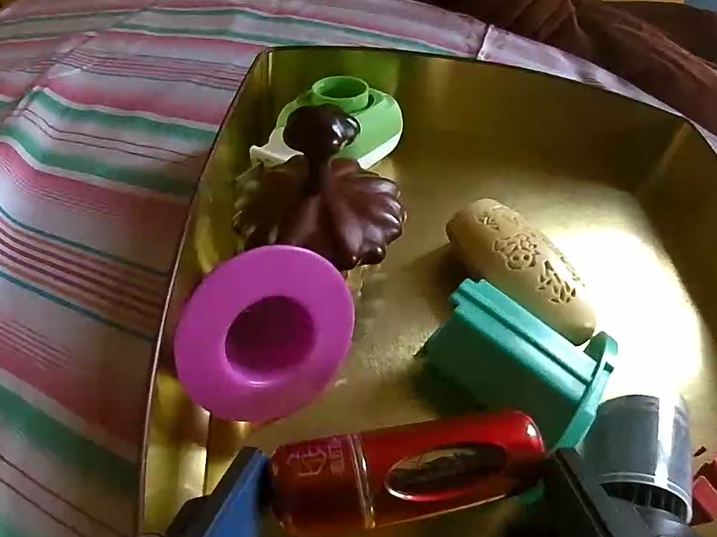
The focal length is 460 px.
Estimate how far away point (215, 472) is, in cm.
13.8
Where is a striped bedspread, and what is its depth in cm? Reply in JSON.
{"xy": [45, 196], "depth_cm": 18.9}
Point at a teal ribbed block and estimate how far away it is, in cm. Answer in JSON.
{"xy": [518, 368], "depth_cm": 14.0}
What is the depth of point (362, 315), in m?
0.184
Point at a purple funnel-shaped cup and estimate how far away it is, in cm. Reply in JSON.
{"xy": [265, 334], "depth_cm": 13.6}
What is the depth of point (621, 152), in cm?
27.1
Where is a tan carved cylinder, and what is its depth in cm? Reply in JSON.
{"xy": [522, 271], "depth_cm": 16.9}
